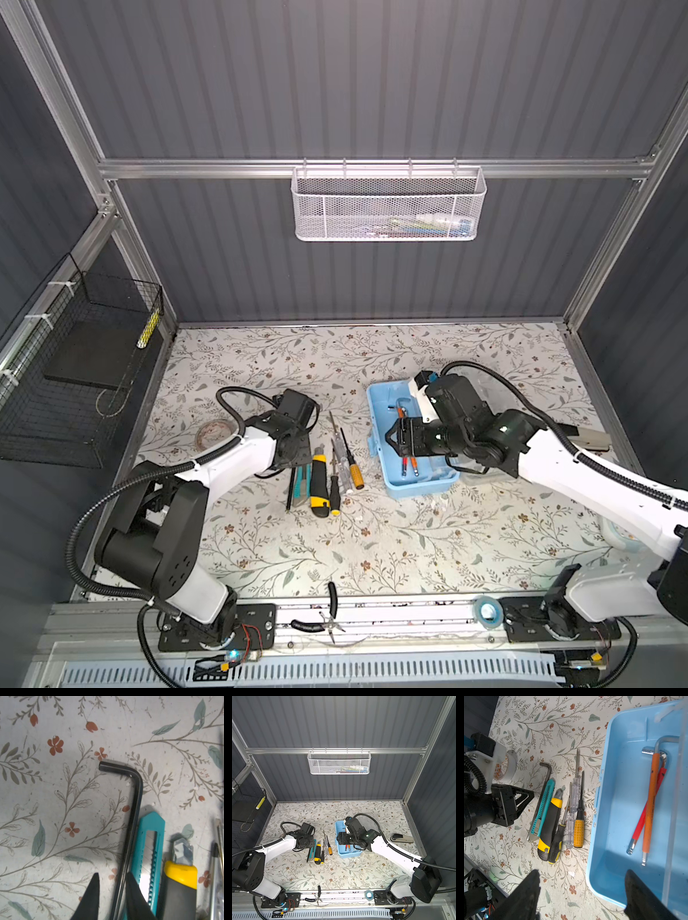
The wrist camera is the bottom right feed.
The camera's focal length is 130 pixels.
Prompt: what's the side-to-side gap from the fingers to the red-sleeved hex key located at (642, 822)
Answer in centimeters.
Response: 10.9 cm to the right, more or less.

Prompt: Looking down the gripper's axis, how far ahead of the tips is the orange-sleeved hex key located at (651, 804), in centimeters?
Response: 12.6 cm.

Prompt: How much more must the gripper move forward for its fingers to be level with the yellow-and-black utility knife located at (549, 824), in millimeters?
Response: About 194 mm.

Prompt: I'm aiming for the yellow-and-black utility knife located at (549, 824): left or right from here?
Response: That's left.

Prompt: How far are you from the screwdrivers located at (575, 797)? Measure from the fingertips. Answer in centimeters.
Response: About 20.5 cm from the screwdrivers located at (575, 797).

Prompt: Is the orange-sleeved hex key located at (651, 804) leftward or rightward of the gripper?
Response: I'm going with right.

